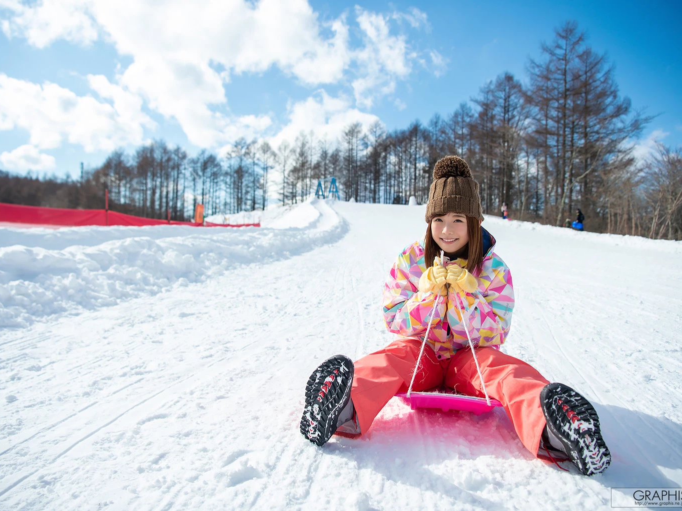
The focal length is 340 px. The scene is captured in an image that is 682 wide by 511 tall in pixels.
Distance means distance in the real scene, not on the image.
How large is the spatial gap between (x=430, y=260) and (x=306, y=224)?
1562cm

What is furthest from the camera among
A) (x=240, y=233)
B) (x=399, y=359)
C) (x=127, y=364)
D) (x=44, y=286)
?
(x=240, y=233)

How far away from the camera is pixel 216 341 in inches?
107

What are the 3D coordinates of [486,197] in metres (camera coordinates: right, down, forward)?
(12.43, -4.94, 29.73)

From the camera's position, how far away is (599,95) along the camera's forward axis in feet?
59.3

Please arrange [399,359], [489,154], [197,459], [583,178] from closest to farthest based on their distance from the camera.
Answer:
[197,459] < [399,359] < [583,178] < [489,154]

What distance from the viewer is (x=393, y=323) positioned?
6.66ft

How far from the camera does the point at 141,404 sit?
1742 mm

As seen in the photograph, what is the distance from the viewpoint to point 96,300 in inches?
138

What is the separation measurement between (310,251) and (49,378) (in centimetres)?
677

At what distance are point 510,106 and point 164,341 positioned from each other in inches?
1205

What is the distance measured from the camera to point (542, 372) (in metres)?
2.37

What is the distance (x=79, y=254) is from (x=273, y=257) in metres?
3.45

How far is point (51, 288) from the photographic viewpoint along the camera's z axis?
3.39 m

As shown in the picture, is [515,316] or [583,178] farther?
[583,178]

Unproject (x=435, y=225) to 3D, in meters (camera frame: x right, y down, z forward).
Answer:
(0.56, -0.18, 2.05)

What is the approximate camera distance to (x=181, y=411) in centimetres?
169

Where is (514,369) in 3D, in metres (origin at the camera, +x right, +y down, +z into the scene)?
(0.80, 0.53, 1.61)

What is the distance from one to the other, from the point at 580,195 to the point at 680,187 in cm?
464

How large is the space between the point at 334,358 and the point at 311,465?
16.4 inches

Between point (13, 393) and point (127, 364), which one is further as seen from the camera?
point (127, 364)

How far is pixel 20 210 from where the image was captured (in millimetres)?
8518

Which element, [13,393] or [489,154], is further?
[489,154]
